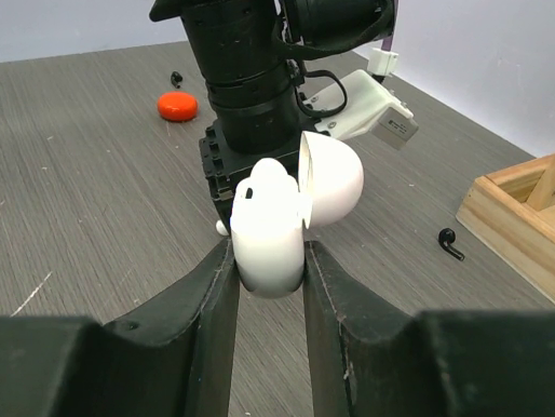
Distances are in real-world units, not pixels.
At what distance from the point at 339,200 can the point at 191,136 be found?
0.40 meters

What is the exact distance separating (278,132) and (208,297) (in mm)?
201

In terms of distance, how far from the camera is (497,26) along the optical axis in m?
0.57

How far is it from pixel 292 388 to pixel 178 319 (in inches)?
9.03

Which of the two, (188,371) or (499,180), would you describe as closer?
(188,371)

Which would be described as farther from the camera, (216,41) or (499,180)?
(499,180)

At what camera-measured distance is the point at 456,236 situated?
16.45 inches

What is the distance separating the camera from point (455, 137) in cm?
56.8

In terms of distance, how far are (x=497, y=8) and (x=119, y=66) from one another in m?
0.54

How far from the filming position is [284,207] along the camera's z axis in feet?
0.38

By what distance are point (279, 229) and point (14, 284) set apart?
288mm

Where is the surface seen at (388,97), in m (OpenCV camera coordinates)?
(0.077, -0.077, 0.293)

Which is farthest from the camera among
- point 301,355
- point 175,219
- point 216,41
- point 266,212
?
point 175,219

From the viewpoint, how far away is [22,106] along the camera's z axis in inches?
19.77

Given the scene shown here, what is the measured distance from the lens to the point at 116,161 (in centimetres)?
44.4

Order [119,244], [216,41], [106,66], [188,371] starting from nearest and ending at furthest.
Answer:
[188,371], [216,41], [119,244], [106,66]

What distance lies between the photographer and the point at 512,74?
0.58 meters

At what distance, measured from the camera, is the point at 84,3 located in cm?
63.9

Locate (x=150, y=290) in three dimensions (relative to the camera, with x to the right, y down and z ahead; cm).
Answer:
(-9.8, 6.3, 32.9)

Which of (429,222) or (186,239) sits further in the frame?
(429,222)

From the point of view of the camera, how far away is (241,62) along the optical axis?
0.24 m

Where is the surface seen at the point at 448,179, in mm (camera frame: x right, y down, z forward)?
(198, -33, 490)

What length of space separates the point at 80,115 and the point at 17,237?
0.20 metres
